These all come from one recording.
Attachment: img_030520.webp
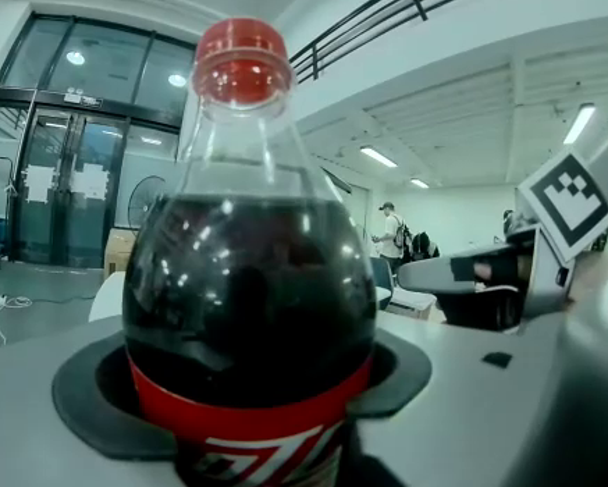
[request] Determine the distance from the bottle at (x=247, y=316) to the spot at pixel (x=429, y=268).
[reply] About 18.4 cm.
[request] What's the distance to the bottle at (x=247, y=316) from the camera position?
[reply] I'd say 7.1 cm.
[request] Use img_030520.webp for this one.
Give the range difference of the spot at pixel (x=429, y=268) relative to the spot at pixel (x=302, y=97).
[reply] That's about -246.8 cm.
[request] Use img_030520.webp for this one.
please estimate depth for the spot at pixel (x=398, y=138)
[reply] It's roughly 344.5 cm from the lens.
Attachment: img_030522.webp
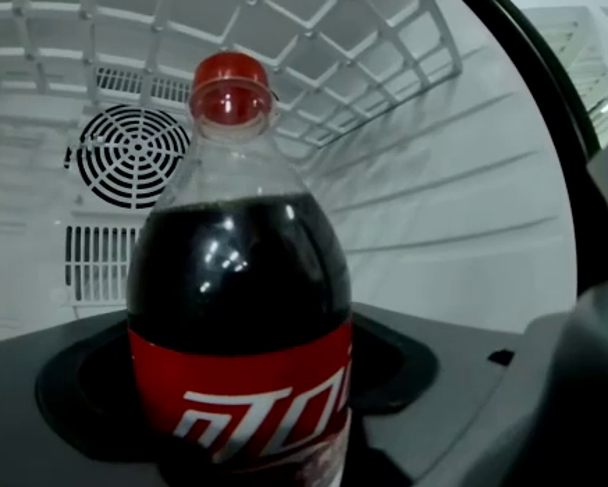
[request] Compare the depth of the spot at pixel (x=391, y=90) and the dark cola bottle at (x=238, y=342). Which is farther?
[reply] The spot at pixel (x=391, y=90) lies farther out.
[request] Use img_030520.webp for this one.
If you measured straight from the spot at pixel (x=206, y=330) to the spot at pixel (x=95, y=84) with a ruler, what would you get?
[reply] 432.2 cm
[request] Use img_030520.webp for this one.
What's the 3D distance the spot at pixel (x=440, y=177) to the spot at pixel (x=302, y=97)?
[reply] 474.5 cm
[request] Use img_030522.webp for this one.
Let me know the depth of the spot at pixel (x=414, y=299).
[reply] The camera is 16.7 cm from the spot at pixel (x=414, y=299).
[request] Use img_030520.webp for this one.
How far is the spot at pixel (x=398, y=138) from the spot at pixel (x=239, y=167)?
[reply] Roughly 419.7 cm in a straight line.
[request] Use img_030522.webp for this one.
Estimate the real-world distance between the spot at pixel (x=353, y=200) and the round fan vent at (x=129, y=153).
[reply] 18.8 cm
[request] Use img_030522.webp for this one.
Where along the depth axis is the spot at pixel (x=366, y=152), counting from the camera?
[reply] Its depth is about 18.2 cm.
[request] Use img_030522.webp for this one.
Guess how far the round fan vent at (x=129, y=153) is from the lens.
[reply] Estimated at 9.4 cm.
